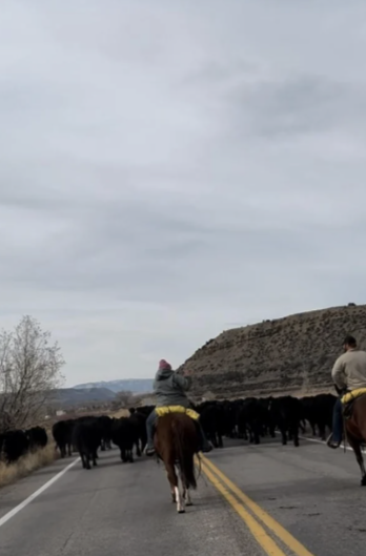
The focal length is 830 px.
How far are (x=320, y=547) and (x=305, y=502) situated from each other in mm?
3283

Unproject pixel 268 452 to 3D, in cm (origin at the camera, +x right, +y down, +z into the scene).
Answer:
(227, 464, 2220)

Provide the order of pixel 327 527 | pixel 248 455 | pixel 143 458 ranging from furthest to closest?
1. pixel 143 458
2. pixel 248 455
3. pixel 327 527

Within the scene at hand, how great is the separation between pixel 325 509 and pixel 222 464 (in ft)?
30.6

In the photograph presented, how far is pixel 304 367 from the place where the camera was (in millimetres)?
77925

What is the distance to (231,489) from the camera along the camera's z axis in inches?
537

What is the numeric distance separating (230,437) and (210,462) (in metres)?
13.1

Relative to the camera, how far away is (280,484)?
1393 centimetres

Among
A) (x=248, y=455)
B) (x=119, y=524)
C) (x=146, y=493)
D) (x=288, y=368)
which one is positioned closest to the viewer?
(x=119, y=524)

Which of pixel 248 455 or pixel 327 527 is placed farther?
pixel 248 455

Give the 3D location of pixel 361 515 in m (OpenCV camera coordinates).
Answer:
(2.06, 2.75, 9.70)

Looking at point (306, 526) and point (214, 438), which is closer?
point (306, 526)

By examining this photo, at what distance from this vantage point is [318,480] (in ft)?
45.5

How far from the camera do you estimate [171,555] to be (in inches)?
333

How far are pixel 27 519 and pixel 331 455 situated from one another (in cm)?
849

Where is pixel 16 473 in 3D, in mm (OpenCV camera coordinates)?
(-4898, 5759, 24396)

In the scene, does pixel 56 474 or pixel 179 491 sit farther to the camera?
pixel 56 474

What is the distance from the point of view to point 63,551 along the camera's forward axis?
9431mm

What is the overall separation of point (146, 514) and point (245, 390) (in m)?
63.8

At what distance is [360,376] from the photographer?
1221 cm

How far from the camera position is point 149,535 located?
9884 millimetres

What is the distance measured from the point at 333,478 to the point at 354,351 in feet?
8.93

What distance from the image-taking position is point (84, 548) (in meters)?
9.49
